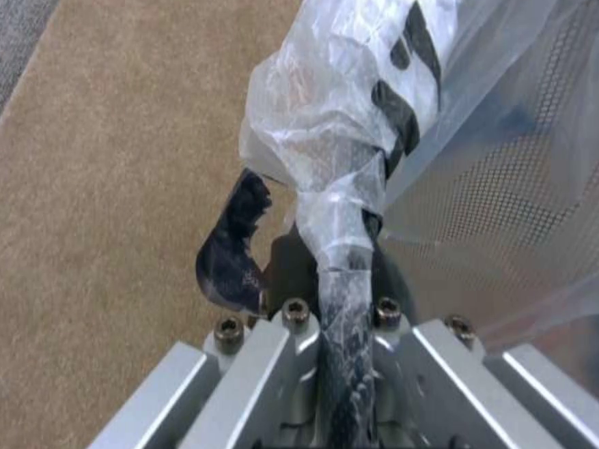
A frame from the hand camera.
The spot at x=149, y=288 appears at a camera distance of 0.41 m.
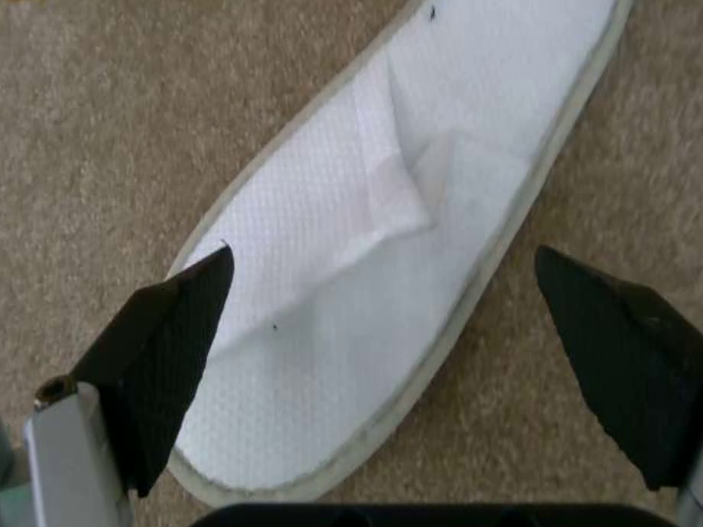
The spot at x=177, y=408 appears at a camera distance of 0.09 m.
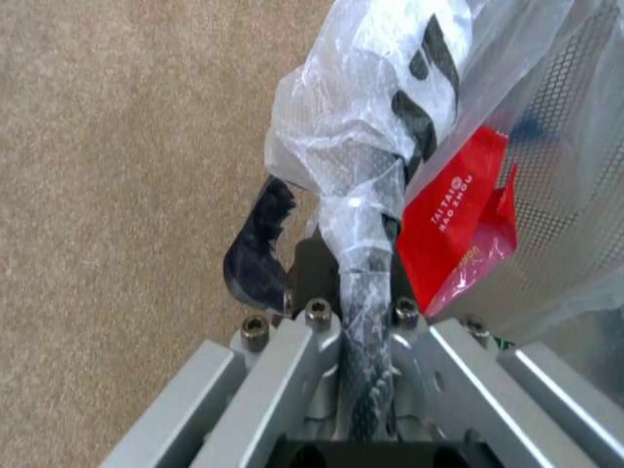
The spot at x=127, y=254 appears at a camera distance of 0.34 m.
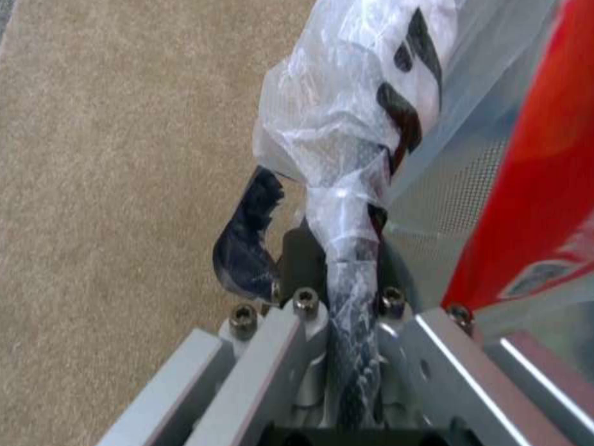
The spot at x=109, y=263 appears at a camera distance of 0.37 m.
